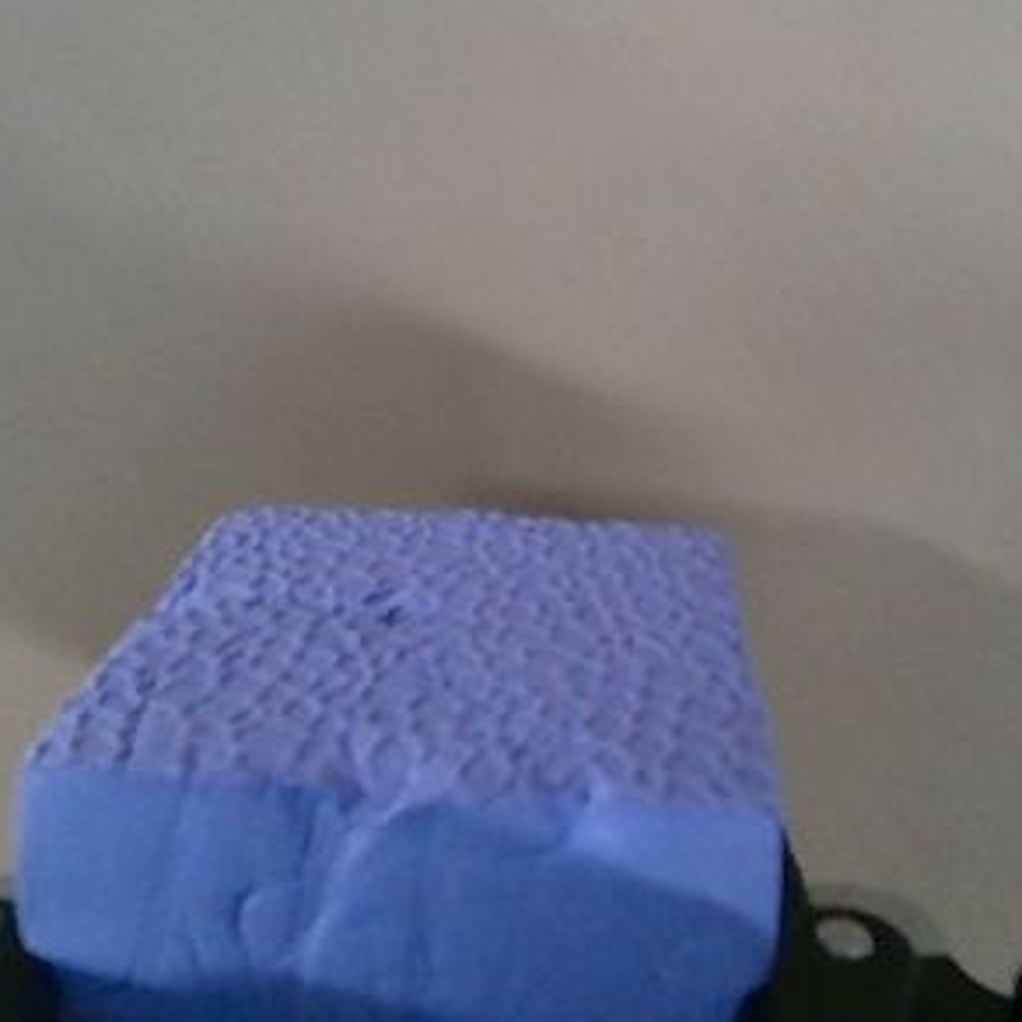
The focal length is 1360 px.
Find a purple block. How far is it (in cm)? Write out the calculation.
Location: (400, 848)
Edge pixels: (19, 834), (778, 834)
Span in pixels = 778 - 19 = 759 px
True span ≈ 5.7 cm
Distance from the camera = focal length * true span / span in pixels = 1360 * 5.7 / 759 = 10.2 cm
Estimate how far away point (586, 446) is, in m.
0.197
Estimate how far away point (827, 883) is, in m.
0.208
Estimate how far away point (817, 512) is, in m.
0.193
